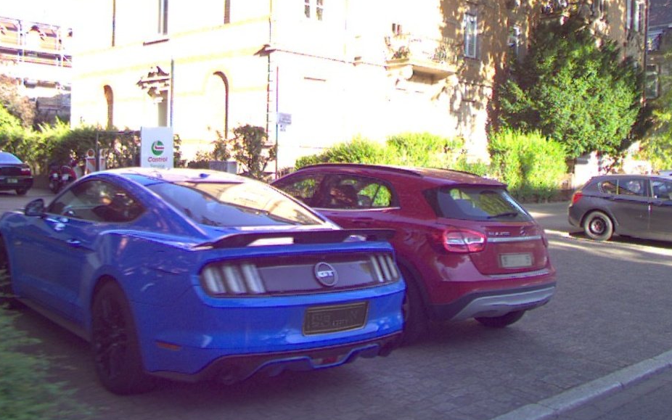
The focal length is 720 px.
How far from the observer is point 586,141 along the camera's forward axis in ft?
93.0

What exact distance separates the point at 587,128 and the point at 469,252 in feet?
77.8

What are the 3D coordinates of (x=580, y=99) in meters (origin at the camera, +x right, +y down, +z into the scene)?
(9.15, -4.07, 28.23)

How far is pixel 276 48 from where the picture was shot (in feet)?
71.0

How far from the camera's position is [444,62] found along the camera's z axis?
2571 cm

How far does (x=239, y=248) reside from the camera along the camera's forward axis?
4.09 m

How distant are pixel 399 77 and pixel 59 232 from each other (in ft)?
67.6

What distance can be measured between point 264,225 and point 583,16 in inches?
1147

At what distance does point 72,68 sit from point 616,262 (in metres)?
25.2

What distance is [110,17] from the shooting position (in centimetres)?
2831

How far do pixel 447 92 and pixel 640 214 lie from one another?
13.2 meters

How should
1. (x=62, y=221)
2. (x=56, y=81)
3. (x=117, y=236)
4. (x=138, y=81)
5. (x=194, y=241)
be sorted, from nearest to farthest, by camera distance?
(x=194, y=241)
(x=117, y=236)
(x=62, y=221)
(x=138, y=81)
(x=56, y=81)

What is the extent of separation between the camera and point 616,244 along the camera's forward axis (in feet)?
48.5

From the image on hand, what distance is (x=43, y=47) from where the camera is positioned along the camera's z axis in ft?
164

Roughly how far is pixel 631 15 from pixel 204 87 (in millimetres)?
27798

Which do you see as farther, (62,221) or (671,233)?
(671,233)

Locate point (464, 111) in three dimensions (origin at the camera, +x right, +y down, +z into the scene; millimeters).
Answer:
(5128, -3885, 29779)

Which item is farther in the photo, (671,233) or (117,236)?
(671,233)

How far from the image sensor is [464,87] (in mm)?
29319

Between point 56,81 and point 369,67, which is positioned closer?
point 369,67

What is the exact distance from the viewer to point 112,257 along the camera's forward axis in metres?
4.52

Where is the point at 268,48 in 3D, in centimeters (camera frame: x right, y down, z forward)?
(-211, -478, 2178)

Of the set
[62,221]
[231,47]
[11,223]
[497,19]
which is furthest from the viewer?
[497,19]
